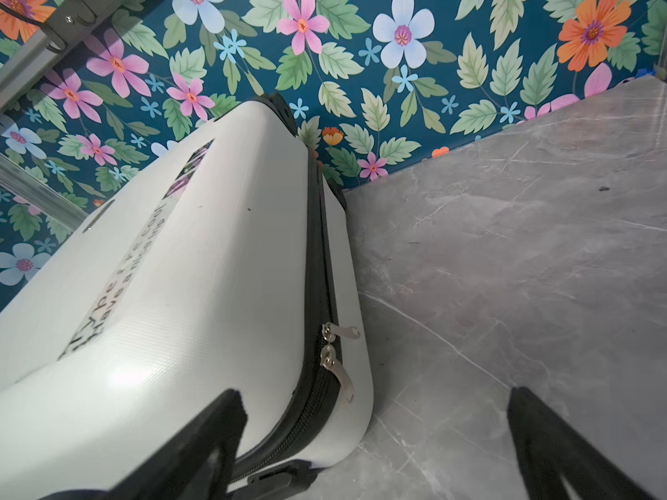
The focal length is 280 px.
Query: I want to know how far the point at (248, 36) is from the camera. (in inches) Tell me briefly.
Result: Looks like 17.5 inches.
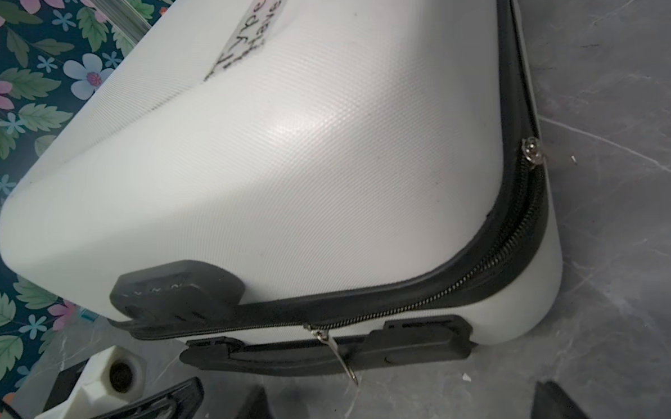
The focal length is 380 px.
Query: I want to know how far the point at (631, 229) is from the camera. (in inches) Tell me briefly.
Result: Looks like 8.6 inches.
